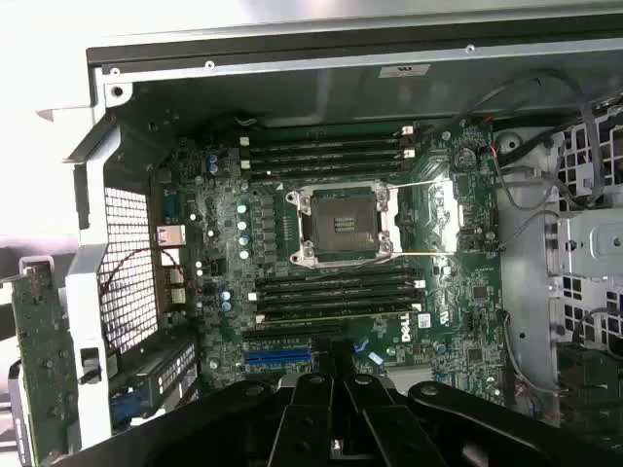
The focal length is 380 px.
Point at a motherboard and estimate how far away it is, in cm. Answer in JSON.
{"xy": [312, 237], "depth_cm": 34.9}
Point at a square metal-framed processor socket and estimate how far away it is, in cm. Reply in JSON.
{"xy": [347, 224], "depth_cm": 34.9}
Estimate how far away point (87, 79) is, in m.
0.198
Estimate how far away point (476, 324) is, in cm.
35.5
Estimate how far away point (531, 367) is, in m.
0.369
